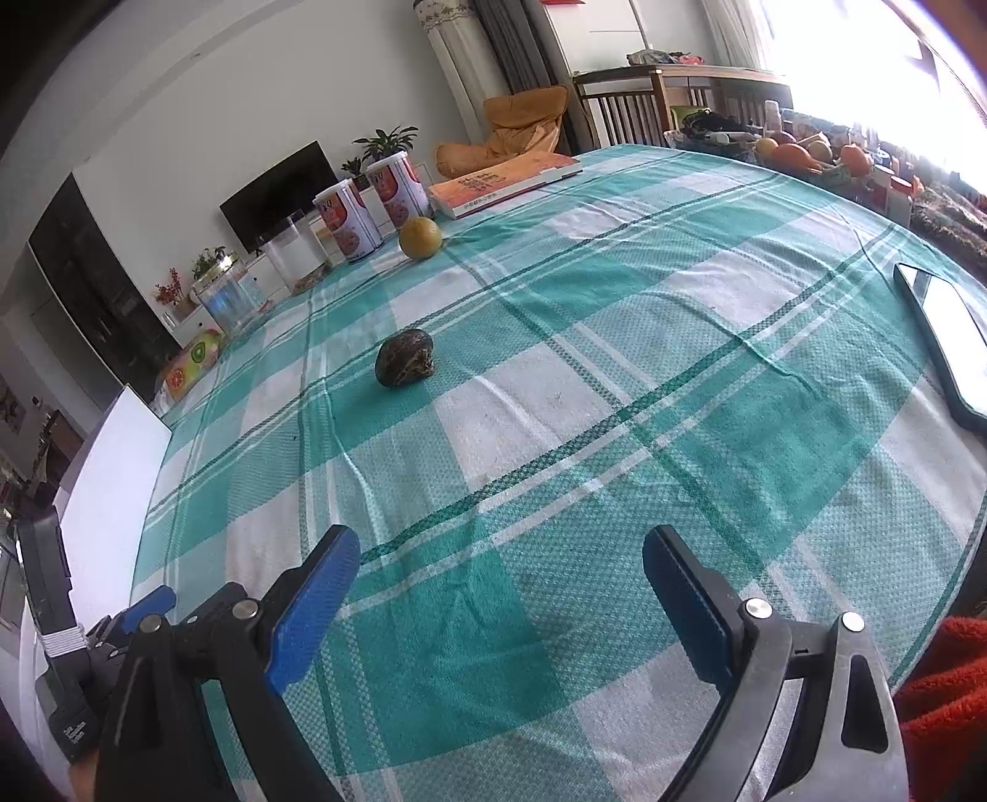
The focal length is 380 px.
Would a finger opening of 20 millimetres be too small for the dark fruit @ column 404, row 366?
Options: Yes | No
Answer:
Yes
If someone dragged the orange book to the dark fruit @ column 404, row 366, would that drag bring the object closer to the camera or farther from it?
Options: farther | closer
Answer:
closer
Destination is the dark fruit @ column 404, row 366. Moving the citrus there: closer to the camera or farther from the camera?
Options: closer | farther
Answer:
closer
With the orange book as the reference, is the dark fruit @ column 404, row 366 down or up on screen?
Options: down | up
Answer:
down
